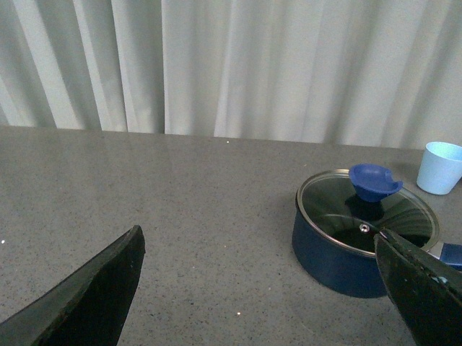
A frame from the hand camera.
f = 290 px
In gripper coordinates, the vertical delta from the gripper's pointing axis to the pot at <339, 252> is 162mm down.
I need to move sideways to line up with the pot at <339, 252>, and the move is 112mm to the right.
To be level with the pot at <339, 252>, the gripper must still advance 156mm.
